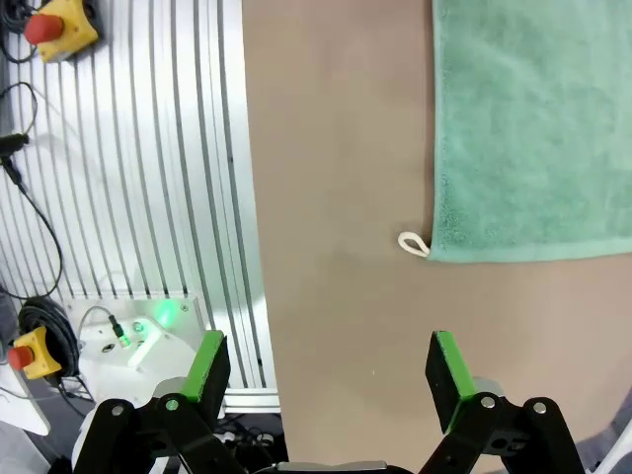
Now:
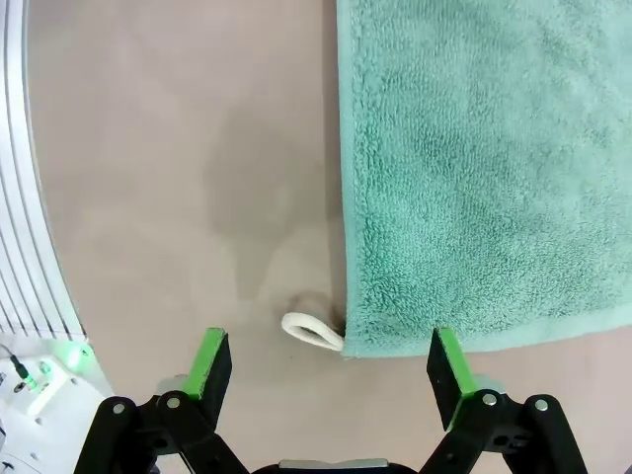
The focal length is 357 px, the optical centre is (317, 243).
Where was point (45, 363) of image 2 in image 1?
[140, 323]
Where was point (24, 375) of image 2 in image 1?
[119, 334]
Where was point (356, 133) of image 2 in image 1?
[442, 137]
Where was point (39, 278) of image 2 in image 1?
[145, 246]
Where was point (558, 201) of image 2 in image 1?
[537, 173]
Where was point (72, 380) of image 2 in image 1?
[166, 336]
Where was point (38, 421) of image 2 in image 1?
[138, 370]
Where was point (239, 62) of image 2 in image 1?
[388, 98]
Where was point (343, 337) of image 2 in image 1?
[429, 247]
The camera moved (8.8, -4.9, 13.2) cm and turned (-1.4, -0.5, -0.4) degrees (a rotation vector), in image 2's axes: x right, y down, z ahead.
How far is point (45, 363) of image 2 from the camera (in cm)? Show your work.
In image 1: (140, 323)
Lens distortion: too large to triangulate
Estimated depth: about 33.9 cm
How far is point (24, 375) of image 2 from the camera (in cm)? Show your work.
In image 1: (119, 334)
Lens distortion: too large to triangulate
Estimated depth: about 31.2 cm
